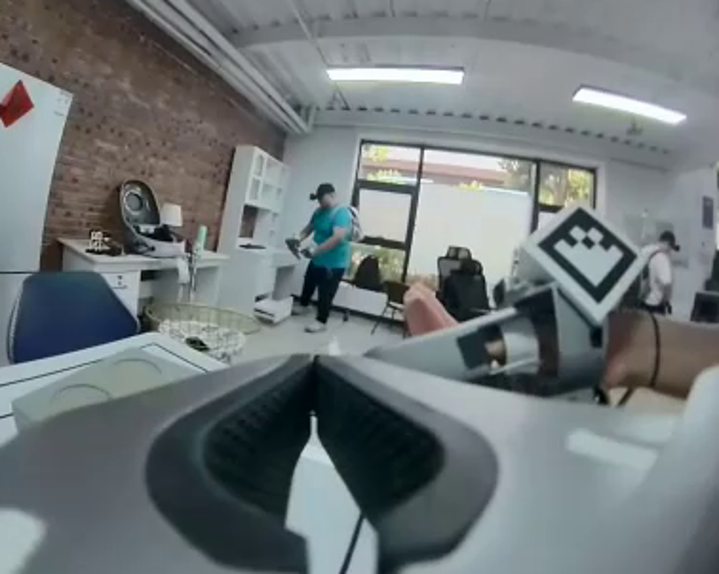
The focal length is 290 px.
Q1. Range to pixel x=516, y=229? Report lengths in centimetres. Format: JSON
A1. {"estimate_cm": 376.3}

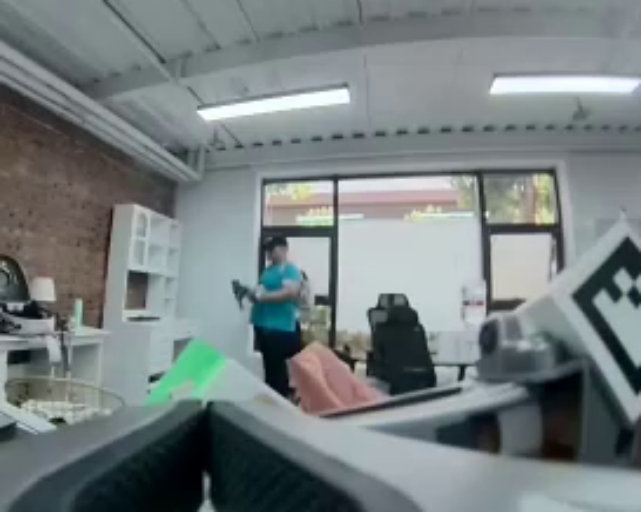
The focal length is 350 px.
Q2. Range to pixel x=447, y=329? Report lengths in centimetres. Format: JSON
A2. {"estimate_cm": 398.9}

